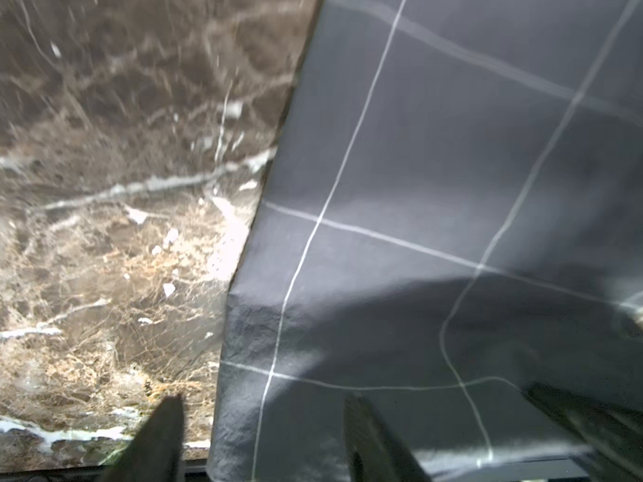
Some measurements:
The range from the camera to the spot at pixel (13,296) is 152 millimeters.
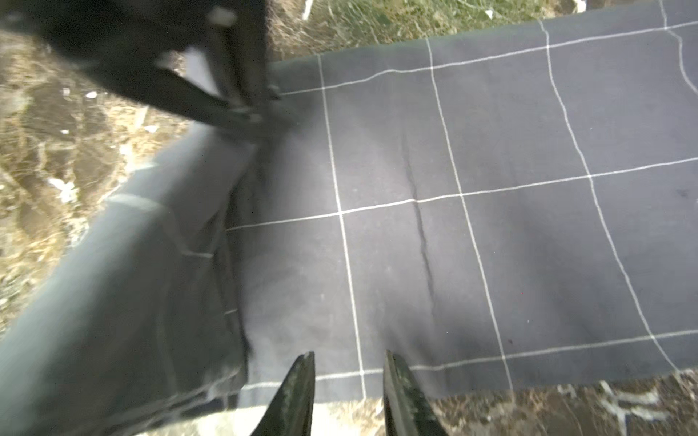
The range from the camera to the spot at pixel (436,363) is 151 millimeters.
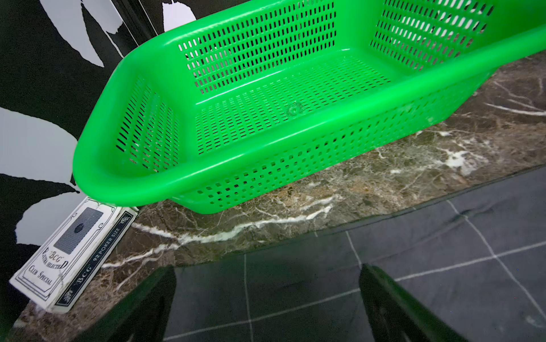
The range from the camera to the spot at pixel (69,142) is 257 millimeters.
